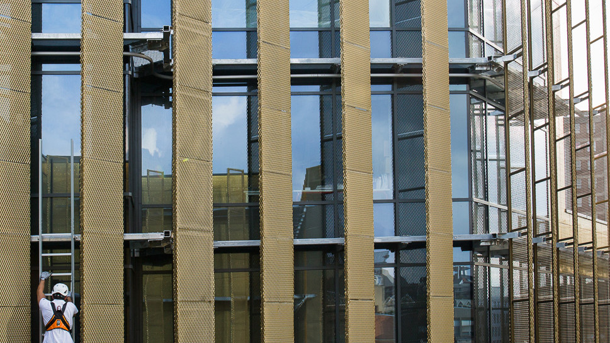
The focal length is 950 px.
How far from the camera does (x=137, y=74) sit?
15.9 metres

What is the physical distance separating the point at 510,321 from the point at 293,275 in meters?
4.16

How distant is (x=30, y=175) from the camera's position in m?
15.1

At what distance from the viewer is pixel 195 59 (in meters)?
15.4

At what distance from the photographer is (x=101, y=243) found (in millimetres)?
14828

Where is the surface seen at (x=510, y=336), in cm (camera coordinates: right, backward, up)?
(364, -1719, -291)

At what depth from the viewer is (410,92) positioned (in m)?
17.3

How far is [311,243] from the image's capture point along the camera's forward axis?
53.3 ft

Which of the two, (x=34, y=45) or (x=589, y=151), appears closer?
(x=34, y=45)

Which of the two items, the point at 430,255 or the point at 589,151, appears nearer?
the point at 430,255

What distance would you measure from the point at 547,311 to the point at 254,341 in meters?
6.11

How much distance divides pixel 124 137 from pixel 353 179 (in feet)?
12.9

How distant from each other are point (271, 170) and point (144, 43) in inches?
118

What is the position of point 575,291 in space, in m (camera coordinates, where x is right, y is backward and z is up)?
(5.16, -18.56, -2.28)

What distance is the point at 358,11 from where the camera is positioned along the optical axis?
16478 mm

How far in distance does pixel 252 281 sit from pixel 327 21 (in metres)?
4.85

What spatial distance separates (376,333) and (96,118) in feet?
19.9

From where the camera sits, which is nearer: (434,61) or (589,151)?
(434,61)

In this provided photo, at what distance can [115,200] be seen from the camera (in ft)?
49.1

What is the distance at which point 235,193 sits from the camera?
53.8 feet

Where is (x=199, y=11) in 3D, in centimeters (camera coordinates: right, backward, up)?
(-175, -1551, 265)
